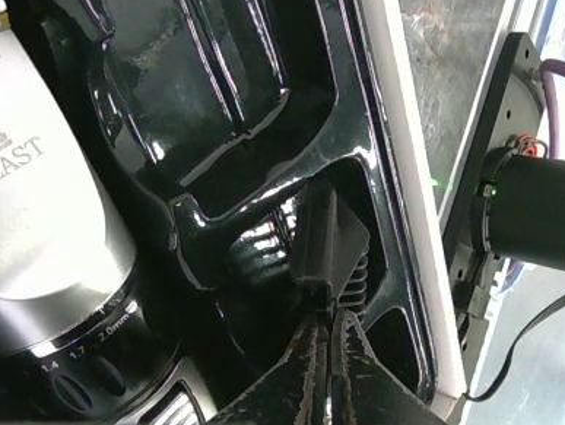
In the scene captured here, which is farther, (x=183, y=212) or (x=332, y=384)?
(x=183, y=212)

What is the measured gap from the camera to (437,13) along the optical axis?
10.83 inches

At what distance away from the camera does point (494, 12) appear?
1.041ft

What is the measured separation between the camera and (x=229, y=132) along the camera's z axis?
0.143 meters

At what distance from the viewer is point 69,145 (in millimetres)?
110

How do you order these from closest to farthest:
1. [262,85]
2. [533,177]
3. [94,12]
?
[94,12] → [262,85] → [533,177]

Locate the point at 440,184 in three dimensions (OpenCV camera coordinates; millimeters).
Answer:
(86, -15, 307)

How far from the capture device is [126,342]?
0.388 feet

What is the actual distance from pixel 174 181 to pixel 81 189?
22 mm

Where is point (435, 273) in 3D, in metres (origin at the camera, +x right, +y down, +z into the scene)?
(0.053, 0.021, 0.193)

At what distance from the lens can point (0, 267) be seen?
102 mm

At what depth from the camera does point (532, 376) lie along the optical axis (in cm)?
49.3

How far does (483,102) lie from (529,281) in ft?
0.606

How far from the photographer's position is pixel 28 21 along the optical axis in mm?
109

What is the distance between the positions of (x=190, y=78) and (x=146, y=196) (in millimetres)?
30

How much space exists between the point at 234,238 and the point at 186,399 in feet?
0.127

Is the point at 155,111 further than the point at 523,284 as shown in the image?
No

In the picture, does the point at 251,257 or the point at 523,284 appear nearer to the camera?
the point at 251,257

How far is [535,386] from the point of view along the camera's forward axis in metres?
0.506

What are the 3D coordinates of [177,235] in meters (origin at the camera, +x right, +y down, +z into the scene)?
(-0.022, 0.005, 0.125)

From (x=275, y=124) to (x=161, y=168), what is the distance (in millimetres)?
36

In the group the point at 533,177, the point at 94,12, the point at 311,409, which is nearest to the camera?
the point at 311,409

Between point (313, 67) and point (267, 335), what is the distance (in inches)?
2.79
